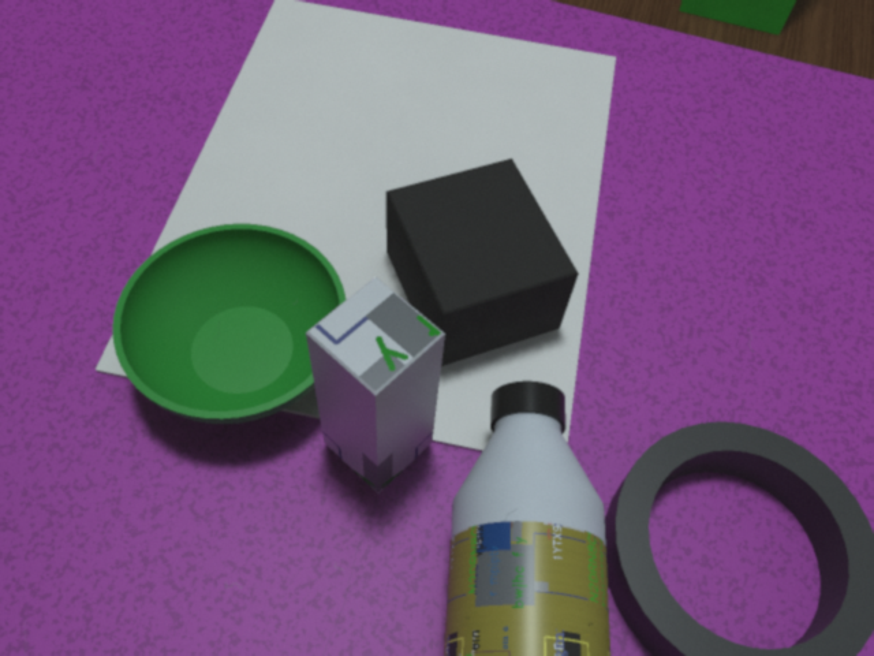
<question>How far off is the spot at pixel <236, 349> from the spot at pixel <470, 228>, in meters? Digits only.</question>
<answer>0.116</answer>
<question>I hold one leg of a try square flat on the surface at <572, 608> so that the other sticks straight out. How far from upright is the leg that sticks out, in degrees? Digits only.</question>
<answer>23</answer>
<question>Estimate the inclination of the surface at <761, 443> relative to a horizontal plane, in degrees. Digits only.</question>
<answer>0</answer>
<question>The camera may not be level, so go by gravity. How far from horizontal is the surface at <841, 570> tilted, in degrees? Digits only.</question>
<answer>89</answer>
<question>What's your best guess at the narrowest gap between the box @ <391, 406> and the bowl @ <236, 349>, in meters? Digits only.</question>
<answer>0.010</answer>
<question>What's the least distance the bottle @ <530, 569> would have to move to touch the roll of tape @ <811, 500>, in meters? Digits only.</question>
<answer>0.007</answer>
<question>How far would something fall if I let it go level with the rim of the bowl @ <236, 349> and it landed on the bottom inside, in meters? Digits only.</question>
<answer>0.029</answer>
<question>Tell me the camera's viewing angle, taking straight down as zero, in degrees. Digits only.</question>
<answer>32</answer>
